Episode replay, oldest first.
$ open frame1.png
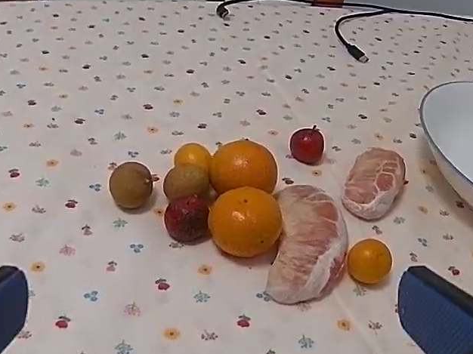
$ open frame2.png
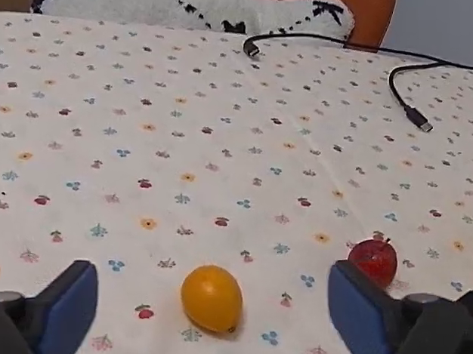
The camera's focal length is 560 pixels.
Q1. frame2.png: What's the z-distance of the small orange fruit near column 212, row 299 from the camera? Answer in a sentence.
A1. The camera depth at the small orange fruit near column 212, row 299 is 21.6 centimetres.

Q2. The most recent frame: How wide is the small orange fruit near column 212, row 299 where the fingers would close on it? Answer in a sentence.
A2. The real-world width of the small orange fruit near column 212, row 299 is close to 2.6 centimetres.

